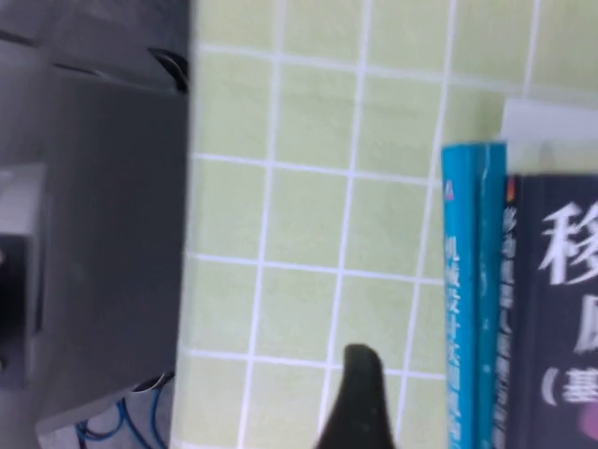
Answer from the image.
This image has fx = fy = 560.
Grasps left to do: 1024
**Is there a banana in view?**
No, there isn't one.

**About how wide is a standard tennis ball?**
A standard tennis ball is about 6.7 centimetres across.

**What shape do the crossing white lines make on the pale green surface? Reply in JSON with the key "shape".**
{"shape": "rectangle"}

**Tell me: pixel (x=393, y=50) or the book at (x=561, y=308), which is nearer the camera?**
book at (x=561, y=308)

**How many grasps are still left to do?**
There are 1024 grasps left to do.

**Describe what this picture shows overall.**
A pale green surface with a grid of white lines is seen from above, with a blue book and a black book with Chinese characters at the right edge. A dark grey object and some blue cables are off to the left. A blurry black shape, probably part of the gripper, sticks up from the bottom.

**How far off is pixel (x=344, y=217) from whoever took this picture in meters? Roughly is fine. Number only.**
0.28

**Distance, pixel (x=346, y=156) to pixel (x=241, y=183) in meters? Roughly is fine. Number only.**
0.05

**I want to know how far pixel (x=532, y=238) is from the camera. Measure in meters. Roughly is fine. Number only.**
0.22

